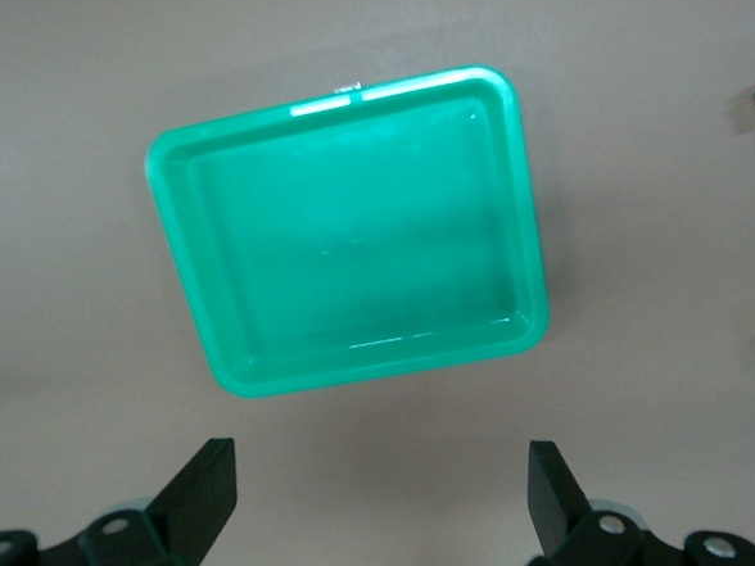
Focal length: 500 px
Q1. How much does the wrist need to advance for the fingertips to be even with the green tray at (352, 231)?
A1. about 32.7 centimetres

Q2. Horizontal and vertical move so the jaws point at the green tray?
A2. left: 5.1 centimetres, up: 6.5 centimetres

